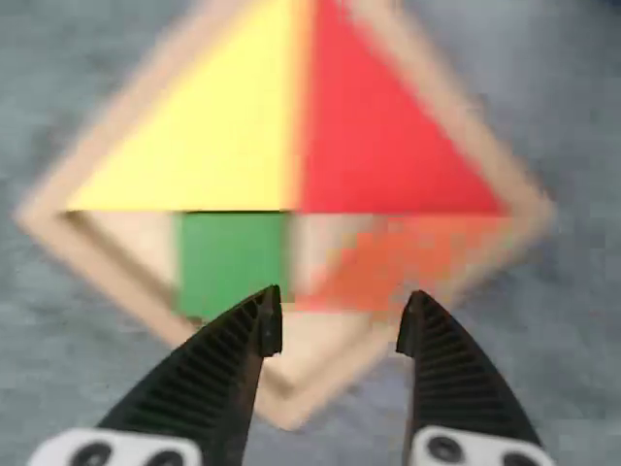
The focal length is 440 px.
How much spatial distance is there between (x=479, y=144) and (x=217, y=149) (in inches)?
3.16

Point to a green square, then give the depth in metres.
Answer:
(229, 262), 0.143 metres

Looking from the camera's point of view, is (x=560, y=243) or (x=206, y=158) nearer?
(x=206, y=158)

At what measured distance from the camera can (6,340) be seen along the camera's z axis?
160 millimetres

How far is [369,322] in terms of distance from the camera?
0.158 m

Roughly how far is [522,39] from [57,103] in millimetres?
145

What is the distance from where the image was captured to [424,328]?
0.364 ft

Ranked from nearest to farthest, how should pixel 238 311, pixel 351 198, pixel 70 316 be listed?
pixel 238 311, pixel 351 198, pixel 70 316

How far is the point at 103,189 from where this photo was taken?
135 mm

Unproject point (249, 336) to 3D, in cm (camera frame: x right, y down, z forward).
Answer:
(-1.7, 2.5, 10.7)

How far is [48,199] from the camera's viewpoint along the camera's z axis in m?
0.136

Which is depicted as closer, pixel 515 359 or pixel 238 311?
pixel 238 311

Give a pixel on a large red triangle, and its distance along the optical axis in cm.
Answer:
(379, 146), 13.3 cm

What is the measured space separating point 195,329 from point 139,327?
0.024 m

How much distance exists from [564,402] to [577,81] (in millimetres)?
124

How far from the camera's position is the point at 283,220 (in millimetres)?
141

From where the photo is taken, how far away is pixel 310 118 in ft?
0.427

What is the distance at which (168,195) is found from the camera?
0.448 ft

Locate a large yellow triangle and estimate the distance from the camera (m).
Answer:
(212, 146), 0.132 m

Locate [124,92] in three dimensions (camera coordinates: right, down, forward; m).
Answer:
(-0.056, -0.041, 0.127)
